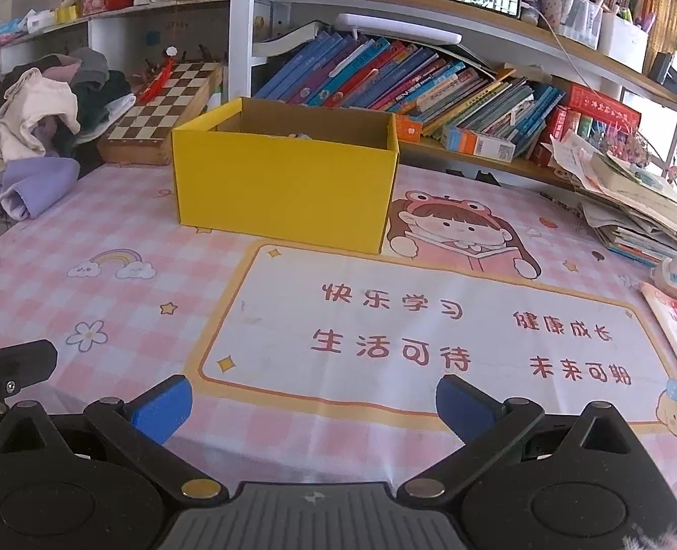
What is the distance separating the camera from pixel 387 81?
680mm

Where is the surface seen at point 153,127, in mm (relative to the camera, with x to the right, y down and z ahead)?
(-310, -255, 558)

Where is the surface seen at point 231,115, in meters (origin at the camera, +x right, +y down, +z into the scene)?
(-0.150, -0.231, 0.501)

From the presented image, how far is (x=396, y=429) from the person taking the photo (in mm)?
242

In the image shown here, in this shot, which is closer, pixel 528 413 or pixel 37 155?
pixel 528 413

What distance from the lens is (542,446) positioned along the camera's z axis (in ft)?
0.249

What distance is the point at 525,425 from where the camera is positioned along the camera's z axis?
74 mm

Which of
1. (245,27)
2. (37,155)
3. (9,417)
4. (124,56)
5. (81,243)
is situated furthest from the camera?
(124,56)

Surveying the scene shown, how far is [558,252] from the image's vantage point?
0.490 metres

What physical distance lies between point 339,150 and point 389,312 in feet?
0.519

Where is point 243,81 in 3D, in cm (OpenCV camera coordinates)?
(-17.1, -36.3, 62.9)

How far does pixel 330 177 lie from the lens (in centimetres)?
36.7

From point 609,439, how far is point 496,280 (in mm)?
358

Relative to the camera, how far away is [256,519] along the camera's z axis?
4.7 cm

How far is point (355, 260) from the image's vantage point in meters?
0.400

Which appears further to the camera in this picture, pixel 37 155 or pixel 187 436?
pixel 37 155

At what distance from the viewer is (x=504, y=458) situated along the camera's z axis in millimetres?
65

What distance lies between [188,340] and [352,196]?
0.209 metres

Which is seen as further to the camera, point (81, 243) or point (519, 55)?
point (519, 55)

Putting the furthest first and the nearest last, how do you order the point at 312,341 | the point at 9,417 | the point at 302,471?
the point at 312,341 → the point at 302,471 → the point at 9,417

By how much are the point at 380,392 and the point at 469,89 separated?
2.140 feet

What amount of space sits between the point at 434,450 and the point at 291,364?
0.400 feet

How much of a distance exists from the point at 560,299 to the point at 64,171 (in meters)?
0.683
